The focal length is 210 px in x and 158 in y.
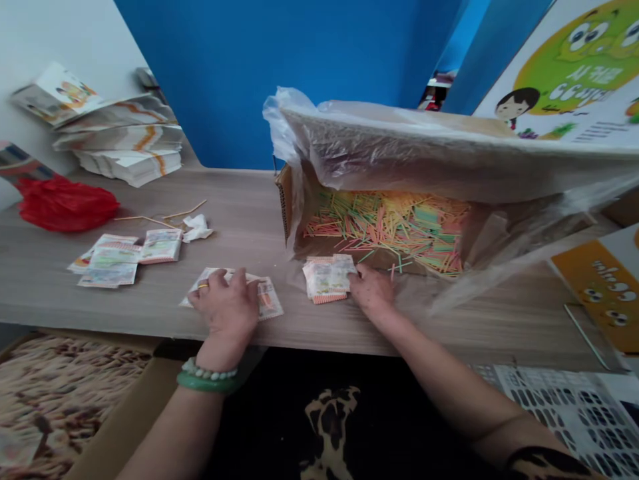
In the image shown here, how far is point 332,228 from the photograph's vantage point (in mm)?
499

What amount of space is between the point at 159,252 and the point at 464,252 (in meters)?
0.649

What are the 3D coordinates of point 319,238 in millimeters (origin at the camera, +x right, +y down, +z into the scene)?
(2, -3, 481)

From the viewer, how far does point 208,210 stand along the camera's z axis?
559 millimetres

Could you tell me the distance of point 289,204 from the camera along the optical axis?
0.293m

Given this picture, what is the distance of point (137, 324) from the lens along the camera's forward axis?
0.368 m

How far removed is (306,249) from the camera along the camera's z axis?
0.460 meters

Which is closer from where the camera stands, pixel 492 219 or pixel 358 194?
pixel 492 219

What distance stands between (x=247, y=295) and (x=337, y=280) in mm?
173

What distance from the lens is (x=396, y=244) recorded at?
471 millimetres

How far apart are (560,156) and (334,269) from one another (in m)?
0.357

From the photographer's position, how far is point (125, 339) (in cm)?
42.8

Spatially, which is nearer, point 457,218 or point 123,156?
point 457,218

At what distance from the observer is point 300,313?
0.374 m

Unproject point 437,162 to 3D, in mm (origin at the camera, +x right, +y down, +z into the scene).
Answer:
(110, -96, 193)

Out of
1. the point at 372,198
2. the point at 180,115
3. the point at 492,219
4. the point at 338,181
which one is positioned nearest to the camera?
the point at 338,181

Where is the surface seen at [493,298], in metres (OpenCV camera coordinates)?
(0.367, 0.162, 0.418)

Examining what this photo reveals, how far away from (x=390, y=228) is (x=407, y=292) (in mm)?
191

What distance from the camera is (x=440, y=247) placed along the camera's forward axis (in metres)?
0.466

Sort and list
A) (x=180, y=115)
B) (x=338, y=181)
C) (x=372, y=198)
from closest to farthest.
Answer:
(x=338, y=181) < (x=372, y=198) < (x=180, y=115)

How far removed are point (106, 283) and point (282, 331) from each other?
0.325 m

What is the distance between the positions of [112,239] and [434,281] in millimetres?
663

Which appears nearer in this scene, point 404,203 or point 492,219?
point 492,219
